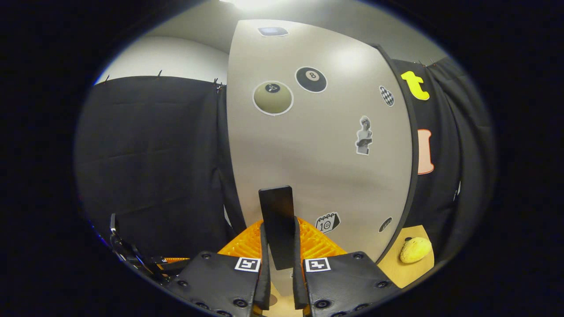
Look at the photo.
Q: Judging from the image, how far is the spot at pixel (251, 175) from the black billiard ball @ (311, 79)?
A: My estimate is 132 millimetres.
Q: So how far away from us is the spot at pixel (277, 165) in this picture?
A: The spot at pixel (277, 165) sits about 134 millimetres away.
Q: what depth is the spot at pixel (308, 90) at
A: Its depth is about 130 millimetres.
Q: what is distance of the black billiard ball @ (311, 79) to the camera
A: Looks like 129 millimetres.
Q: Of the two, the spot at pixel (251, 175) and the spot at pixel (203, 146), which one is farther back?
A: It would be the spot at pixel (203, 146).
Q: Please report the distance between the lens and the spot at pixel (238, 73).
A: I'd say 116 millimetres.
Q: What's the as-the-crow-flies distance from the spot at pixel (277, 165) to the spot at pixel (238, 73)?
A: They're about 120 millimetres apart.
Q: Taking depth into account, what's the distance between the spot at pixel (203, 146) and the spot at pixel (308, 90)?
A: That's roughly 398 millimetres.
